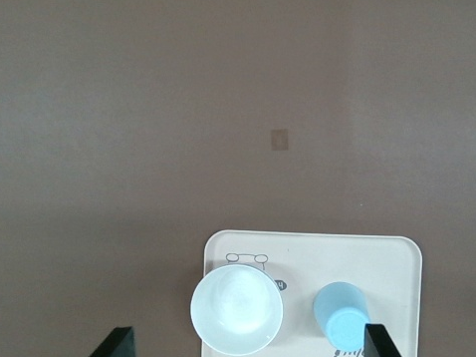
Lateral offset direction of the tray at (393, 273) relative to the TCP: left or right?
Right, no doubt.

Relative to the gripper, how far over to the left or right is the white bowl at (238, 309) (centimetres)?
4.2 centimetres to the left, approximately.

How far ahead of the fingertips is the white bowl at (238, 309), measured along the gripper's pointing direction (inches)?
Roughly 14.1 inches ahead of the tips.

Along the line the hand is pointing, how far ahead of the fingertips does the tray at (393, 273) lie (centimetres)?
37.5 centimetres or so.

